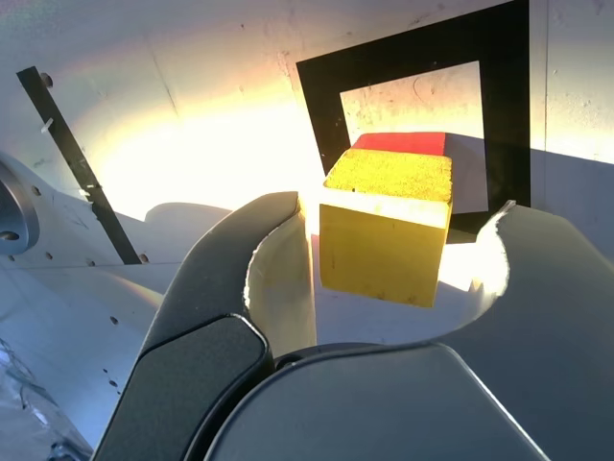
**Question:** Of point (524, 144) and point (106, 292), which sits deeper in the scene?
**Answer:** point (106, 292)

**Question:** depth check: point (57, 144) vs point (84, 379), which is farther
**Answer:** point (84, 379)

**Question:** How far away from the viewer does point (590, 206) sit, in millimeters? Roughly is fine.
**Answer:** 165

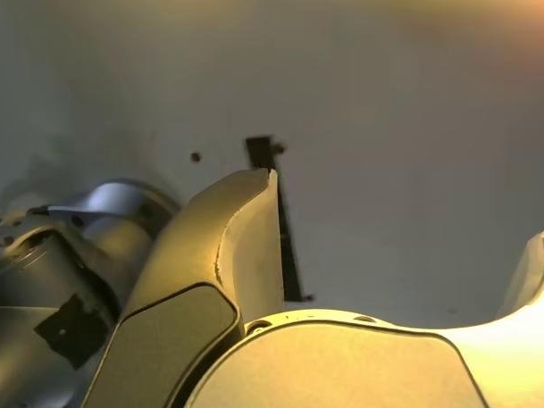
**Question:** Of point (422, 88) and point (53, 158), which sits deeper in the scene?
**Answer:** point (53, 158)

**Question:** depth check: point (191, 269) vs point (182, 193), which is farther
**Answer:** point (182, 193)

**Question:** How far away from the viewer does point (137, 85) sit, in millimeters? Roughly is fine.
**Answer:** 242

